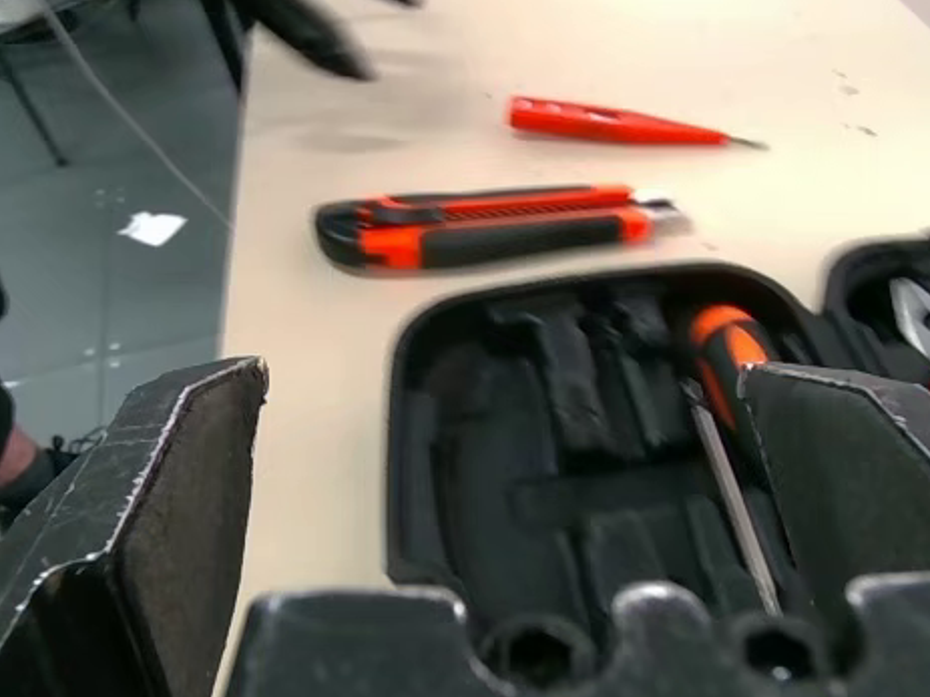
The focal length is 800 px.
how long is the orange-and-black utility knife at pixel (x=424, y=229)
151 mm

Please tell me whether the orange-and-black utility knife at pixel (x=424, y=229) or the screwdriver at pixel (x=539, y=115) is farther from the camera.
the screwdriver

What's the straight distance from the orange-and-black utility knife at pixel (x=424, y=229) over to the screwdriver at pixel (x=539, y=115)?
101 mm

